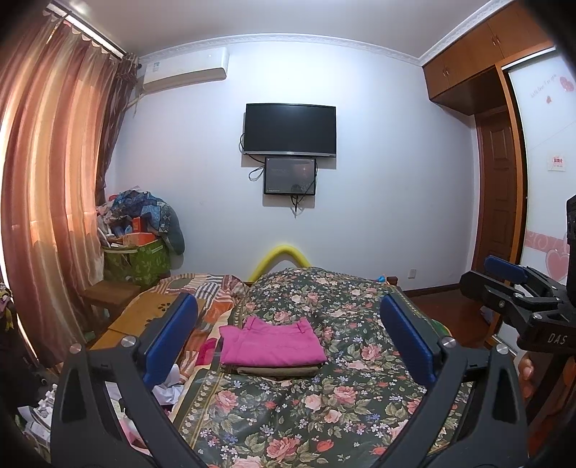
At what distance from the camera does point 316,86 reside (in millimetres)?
1597

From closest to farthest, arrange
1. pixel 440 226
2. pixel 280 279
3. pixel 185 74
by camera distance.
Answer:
pixel 280 279 → pixel 185 74 → pixel 440 226

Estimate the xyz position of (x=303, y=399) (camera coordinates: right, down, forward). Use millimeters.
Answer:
(30, 344, 360)

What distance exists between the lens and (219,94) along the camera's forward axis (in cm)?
157.4

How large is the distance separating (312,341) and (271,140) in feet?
4.82

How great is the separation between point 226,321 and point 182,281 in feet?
1.67

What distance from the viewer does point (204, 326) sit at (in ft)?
2.77

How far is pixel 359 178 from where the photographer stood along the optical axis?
1746 millimetres

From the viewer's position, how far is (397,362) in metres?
0.47

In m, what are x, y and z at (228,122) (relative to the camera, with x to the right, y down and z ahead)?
(-0.499, -0.909, 1.621)

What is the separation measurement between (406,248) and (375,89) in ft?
5.00

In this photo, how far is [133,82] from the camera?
1420 millimetres

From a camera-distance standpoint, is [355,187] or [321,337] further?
[355,187]

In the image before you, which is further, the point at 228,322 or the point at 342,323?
the point at 228,322

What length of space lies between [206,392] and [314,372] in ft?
0.86

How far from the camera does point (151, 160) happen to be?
1626 millimetres

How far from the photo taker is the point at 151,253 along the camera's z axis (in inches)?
55.92
